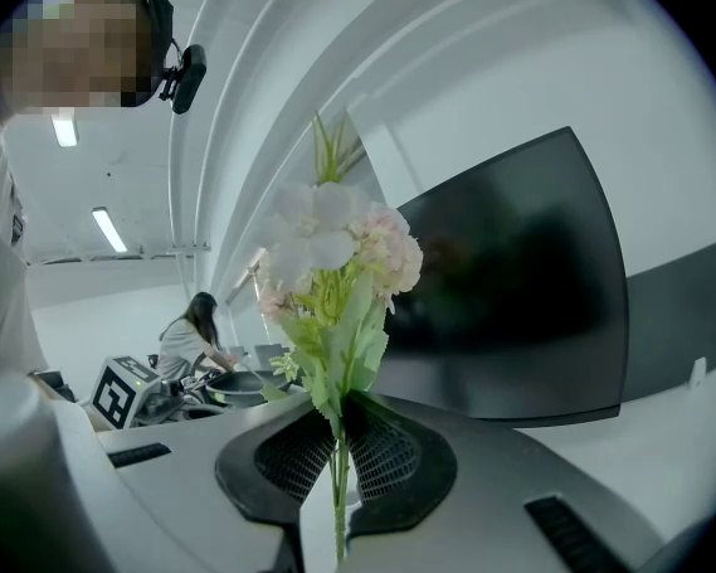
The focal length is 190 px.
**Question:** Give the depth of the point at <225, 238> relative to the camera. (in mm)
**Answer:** Approximately 1432 millimetres.

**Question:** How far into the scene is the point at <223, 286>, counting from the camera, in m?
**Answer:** Estimated at 2.293 metres.

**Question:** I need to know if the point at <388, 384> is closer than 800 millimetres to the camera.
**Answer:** Yes.

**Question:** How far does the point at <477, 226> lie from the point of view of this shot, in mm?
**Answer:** Approximately 201 millimetres.

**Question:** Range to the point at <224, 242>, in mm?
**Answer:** Roughly 1475 millimetres from the viewpoint.

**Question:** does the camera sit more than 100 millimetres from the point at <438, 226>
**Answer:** Yes.

